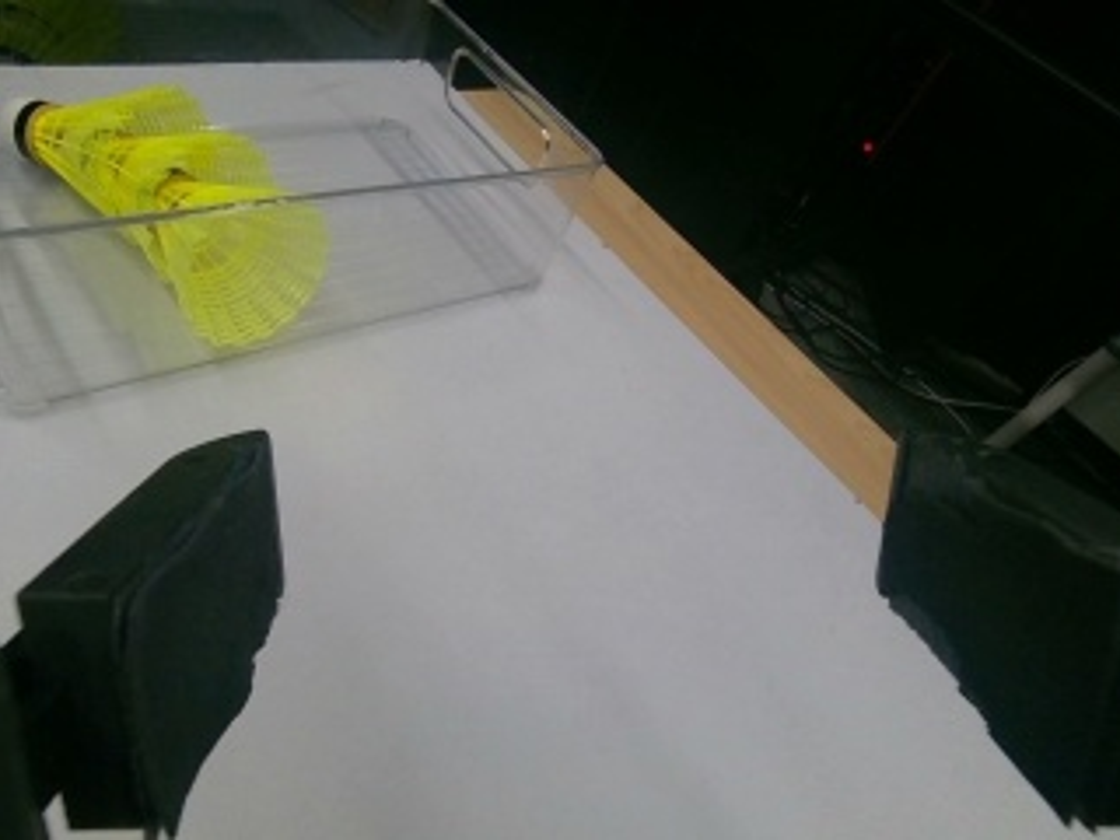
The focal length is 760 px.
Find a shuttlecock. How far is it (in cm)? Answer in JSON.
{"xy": [232, 239], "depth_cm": 25.3}
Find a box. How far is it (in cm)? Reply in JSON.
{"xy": [362, 89], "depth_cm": 47.4}
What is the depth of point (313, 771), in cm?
21.8
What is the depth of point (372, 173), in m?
0.420
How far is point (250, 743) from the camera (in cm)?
21.7
